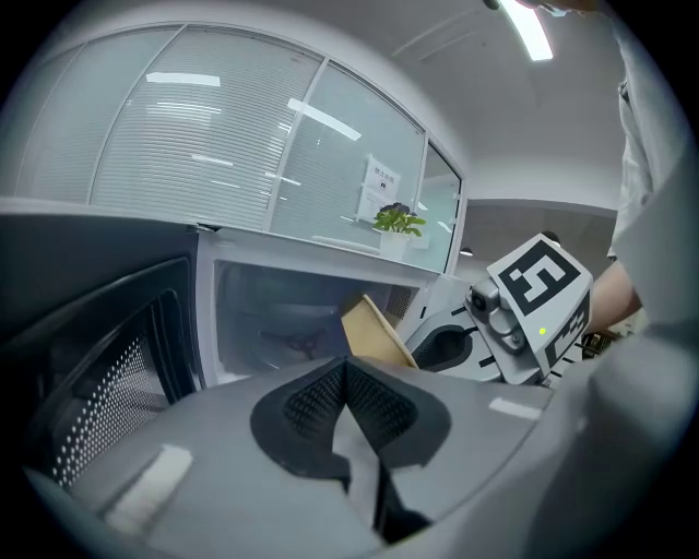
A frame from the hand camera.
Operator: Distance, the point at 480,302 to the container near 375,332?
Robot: 103mm
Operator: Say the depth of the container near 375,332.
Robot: 156mm
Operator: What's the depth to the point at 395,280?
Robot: 226mm
